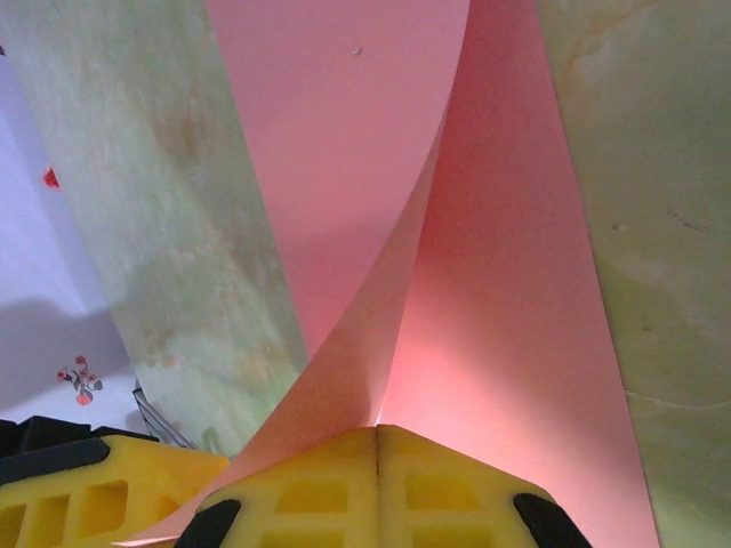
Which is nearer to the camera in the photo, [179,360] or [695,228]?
[695,228]

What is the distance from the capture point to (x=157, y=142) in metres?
0.220

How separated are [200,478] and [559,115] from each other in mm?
104

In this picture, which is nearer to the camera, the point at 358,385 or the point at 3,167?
the point at 358,385

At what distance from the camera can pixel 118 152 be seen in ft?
0.917

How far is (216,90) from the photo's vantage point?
156 mm

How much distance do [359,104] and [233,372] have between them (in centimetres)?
19.0

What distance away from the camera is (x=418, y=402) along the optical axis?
129mm

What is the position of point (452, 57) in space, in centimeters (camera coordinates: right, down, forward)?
(1.6, -4.1, 8.3)

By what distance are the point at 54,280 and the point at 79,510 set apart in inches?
24.61

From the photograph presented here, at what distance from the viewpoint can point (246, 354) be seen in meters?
0.227

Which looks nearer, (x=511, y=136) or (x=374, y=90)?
(x=511, y=136)

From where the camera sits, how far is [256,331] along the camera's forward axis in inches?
8.05

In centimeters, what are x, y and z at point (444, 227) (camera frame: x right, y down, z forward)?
(1.7, -1.0, 9.9)

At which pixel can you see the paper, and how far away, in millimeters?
(504, 287), 92 millimeters

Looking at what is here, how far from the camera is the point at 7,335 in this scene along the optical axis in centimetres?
56.9

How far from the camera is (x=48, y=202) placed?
593 millimetres

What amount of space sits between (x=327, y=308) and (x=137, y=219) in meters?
0.212
